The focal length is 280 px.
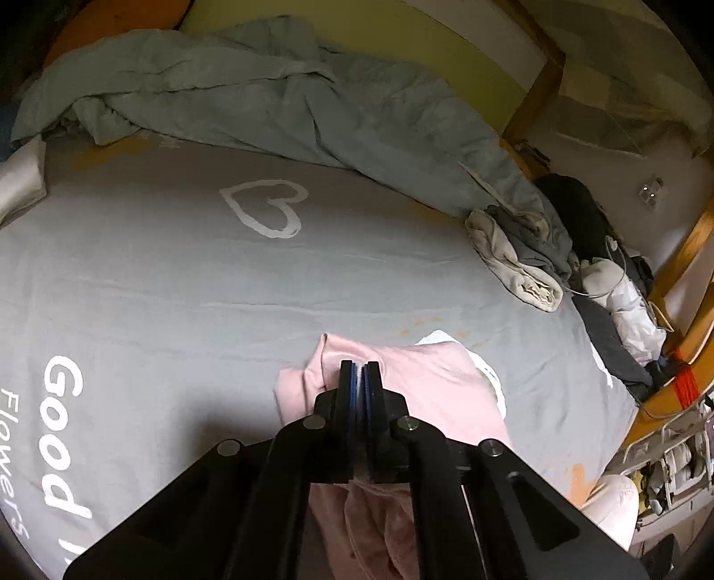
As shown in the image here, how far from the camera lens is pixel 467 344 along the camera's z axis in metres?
0.278

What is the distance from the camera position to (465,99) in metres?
0.878

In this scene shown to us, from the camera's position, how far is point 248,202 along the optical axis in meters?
0.291

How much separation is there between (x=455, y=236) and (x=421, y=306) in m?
0.238

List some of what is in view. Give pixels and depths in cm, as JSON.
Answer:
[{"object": "pink garment", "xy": [429, 388], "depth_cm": 14.1}, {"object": "grey bed sheet", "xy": [179, 277], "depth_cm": 18.4}, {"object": "rumpled grey-green duvet", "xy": [268, 98], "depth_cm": 37.3}]

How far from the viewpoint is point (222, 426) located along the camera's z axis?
0.436 feet

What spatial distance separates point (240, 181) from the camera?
12.35 inches

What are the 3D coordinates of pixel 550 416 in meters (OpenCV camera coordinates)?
(0.239, 0.145, 0.249)

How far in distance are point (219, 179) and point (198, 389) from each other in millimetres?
274

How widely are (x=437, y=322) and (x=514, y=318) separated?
16.9 centimetres

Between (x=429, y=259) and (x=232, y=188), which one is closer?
(x=232, y=188)

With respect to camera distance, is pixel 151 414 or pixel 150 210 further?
pixel 150 210

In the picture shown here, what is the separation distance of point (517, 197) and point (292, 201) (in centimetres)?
57.8

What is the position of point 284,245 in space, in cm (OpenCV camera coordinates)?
(-7.0, -5.2, 26.4)

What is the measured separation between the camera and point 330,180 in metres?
0.408

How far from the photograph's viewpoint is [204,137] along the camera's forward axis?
34.4cm

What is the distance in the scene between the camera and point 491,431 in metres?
0.138
